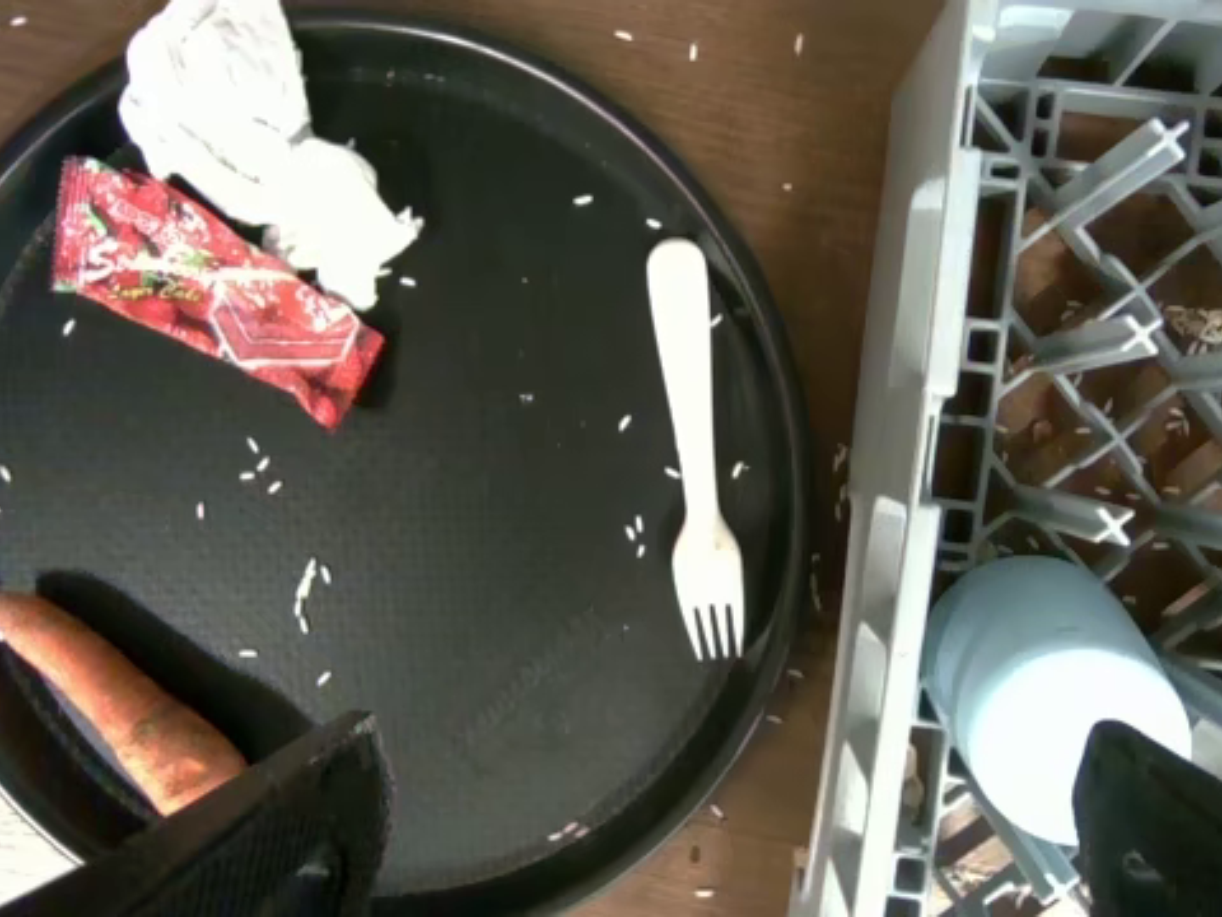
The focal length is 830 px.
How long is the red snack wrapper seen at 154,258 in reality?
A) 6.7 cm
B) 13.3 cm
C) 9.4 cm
B
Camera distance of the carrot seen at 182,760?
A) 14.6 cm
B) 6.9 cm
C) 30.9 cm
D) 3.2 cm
C
